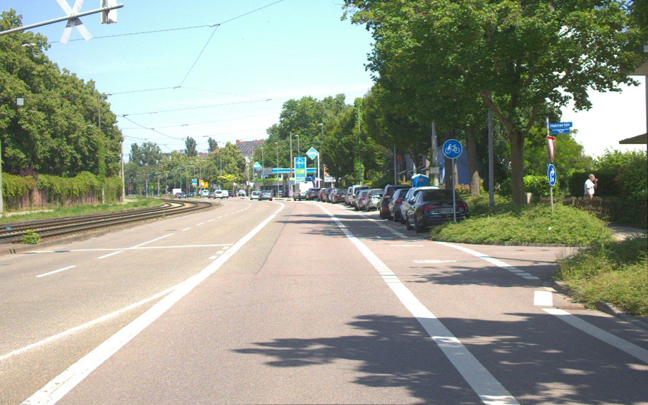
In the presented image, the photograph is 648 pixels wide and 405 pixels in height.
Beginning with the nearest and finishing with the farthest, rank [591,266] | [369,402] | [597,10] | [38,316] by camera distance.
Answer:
[369,402] → [38,316] → [591,266] → [597,10]

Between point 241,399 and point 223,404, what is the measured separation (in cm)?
22

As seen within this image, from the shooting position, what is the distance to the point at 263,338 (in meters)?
11.7

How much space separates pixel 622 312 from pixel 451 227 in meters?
20.5

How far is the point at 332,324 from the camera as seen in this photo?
13190 millimetres

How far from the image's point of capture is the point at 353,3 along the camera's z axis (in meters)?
46.4

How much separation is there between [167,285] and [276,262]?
547cm

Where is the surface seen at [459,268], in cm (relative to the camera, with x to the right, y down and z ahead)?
(259, 132, 2184)

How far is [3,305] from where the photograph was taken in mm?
15750

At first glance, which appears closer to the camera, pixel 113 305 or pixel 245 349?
pixel 245 349

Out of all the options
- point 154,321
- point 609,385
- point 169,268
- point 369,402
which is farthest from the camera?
point 169,268

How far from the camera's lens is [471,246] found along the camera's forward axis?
29.0 metres

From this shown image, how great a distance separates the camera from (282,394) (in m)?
8.54

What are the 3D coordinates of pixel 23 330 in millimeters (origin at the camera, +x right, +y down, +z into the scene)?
(-3307, 1451, 12806)

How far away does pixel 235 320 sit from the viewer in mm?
13375

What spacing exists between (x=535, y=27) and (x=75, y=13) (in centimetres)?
1267

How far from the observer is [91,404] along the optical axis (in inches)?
319

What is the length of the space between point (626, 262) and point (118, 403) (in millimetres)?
11537

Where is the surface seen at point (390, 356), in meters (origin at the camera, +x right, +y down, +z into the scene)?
(0.64, 1.46, 10.79)

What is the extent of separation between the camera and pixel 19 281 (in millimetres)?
19977

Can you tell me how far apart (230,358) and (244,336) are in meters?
1.53

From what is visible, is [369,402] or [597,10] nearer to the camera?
[369,402]

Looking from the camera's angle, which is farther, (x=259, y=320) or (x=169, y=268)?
(x=169, y=268)
